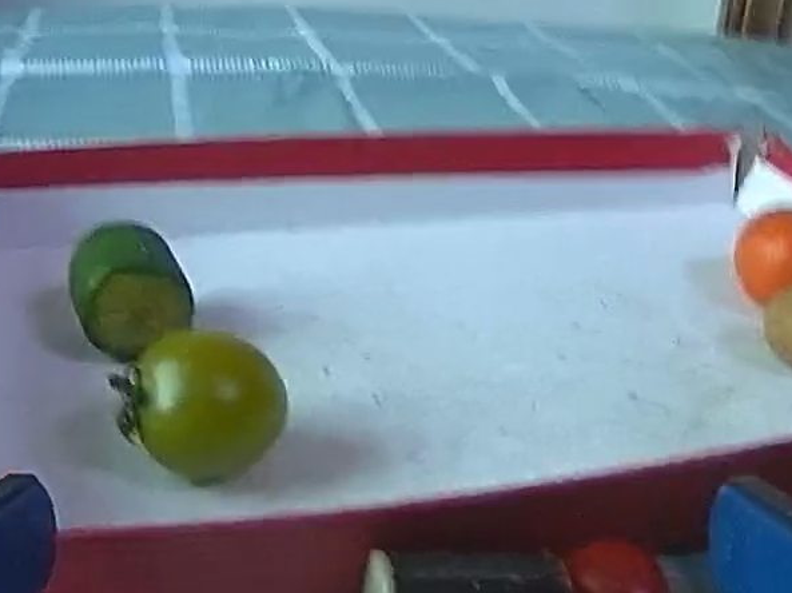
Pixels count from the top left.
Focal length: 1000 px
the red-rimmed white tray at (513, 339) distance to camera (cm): 30.3
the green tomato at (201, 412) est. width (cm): 3.4
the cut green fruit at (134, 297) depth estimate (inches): 10.2
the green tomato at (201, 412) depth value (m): 0.213
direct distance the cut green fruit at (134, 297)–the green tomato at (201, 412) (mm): 58
